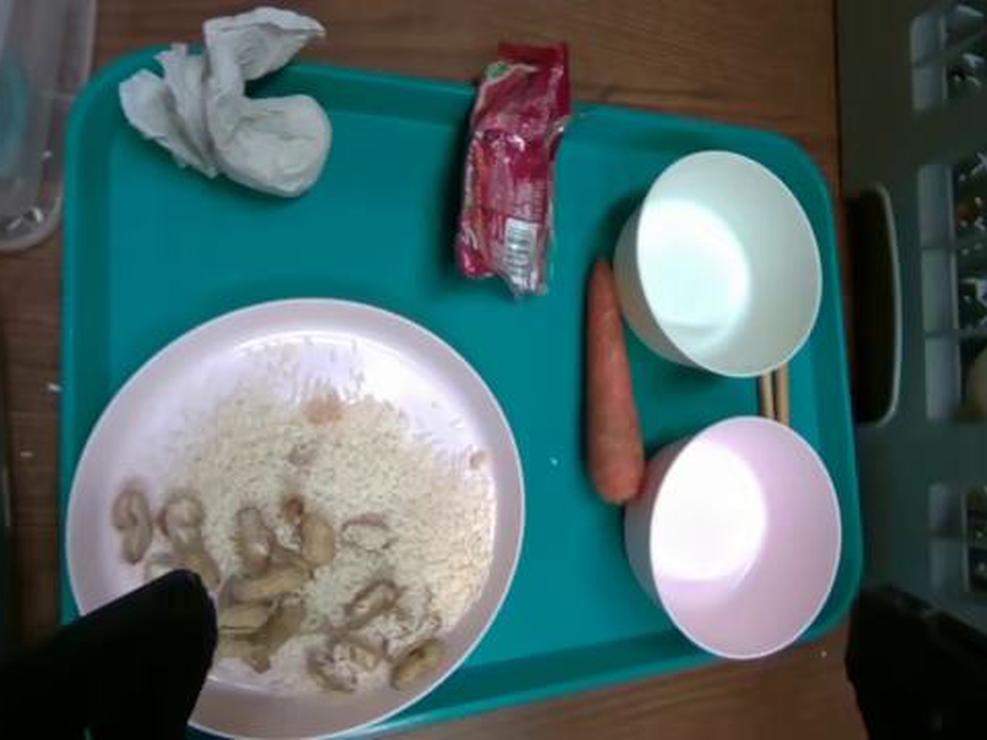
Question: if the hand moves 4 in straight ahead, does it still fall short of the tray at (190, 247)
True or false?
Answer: True.

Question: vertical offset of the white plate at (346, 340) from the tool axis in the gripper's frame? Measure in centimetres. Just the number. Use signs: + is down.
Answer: 4.9

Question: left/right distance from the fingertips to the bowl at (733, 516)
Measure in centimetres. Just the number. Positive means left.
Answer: -11.3

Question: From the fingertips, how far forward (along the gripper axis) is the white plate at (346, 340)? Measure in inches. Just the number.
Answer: 8.2

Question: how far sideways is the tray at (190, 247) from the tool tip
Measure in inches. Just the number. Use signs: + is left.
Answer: 6.0

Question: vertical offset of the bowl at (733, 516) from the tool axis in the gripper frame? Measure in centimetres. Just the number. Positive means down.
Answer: 16.5

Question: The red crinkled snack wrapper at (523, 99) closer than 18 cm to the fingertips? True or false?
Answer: False.

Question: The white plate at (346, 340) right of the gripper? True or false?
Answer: False.

